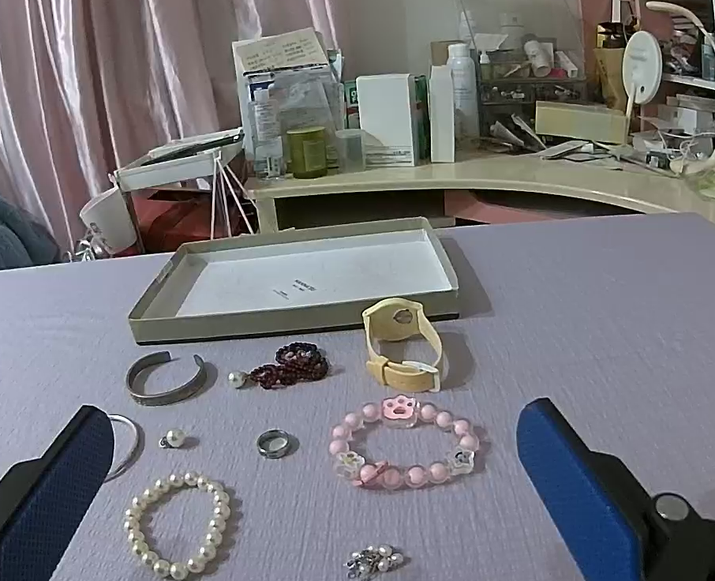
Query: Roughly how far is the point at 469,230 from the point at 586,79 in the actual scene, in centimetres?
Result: 83.4
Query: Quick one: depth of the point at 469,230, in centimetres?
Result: 59.5
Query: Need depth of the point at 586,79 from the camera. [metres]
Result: 1.095
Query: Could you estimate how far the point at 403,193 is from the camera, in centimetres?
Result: 98.6
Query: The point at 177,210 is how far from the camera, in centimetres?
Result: 98.8
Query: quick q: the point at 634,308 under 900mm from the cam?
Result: Yes.
